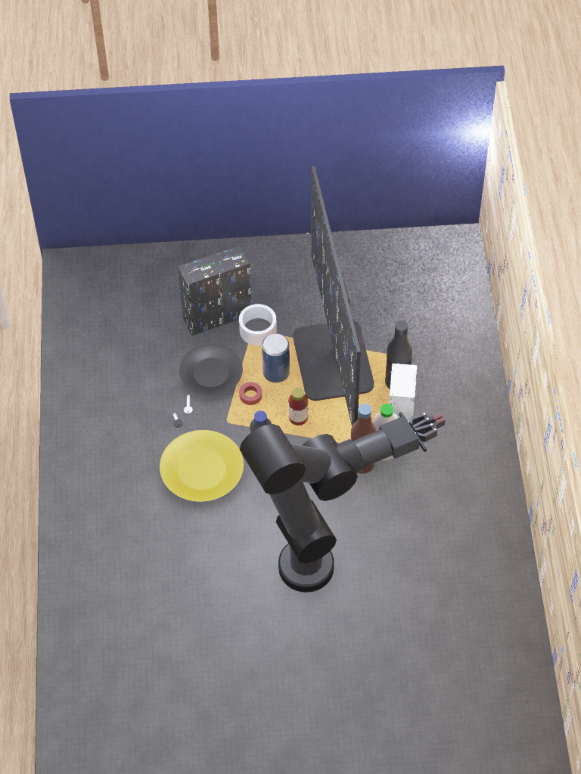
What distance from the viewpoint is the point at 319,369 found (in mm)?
4241

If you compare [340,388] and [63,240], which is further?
[63,240]

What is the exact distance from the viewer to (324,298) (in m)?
4.22

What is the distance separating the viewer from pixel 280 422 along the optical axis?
4.17 meters

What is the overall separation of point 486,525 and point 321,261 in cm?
74.3

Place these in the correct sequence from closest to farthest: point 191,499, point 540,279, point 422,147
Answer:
1. point 540,279
2. point 191,499
3. point 422,147

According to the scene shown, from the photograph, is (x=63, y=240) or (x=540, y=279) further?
(x=63, y=240)

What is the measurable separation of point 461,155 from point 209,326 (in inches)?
29.78

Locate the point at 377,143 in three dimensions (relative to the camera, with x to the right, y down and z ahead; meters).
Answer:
(0.214, -0.596, 4.267)

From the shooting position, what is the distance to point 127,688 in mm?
3786

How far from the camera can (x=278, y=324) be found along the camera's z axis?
4333mm

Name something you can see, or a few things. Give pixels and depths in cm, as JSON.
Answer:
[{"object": "box", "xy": [215, 289], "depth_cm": 420.3}, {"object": "can", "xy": [275, 357], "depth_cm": 414.0}]

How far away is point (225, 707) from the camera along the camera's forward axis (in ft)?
12.33

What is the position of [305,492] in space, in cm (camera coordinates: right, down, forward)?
(3.1, 22.0, 362.0)

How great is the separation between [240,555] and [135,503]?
28.5 centimetres

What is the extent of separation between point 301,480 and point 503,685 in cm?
67.6

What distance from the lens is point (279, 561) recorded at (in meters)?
3.92

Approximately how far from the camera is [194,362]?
167.72 inches
